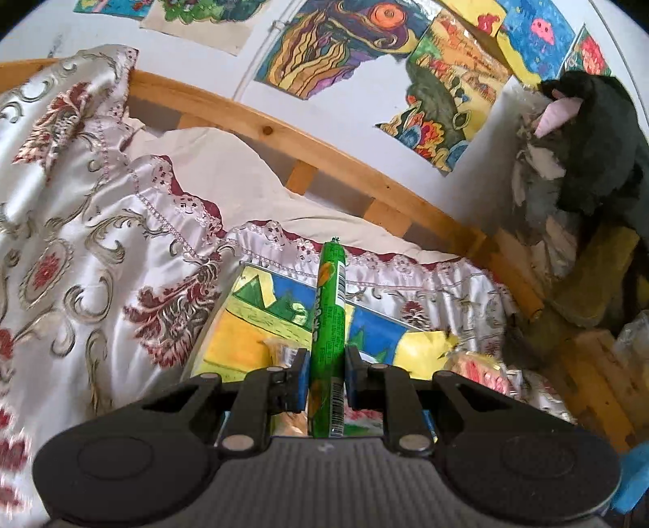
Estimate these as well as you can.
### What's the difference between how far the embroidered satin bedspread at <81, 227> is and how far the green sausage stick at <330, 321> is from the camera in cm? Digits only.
9.0

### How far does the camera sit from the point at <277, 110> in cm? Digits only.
55.8

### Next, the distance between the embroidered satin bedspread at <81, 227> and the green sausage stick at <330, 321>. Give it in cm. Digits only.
30.2

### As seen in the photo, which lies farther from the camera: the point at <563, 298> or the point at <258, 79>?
point at <258, 79>

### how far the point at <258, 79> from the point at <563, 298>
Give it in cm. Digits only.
71.8

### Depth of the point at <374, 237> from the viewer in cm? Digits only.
61.7

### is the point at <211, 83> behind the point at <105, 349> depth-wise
Yes.

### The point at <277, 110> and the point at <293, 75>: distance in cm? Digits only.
8.5

